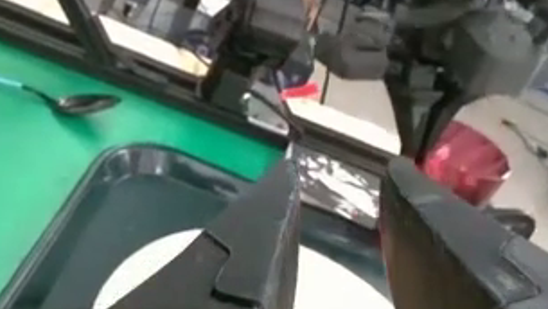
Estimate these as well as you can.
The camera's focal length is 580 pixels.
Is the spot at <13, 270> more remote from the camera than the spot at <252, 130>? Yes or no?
No

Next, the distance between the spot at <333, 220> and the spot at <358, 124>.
27.2 centimeters

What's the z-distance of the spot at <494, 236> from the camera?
7.5 centimeters

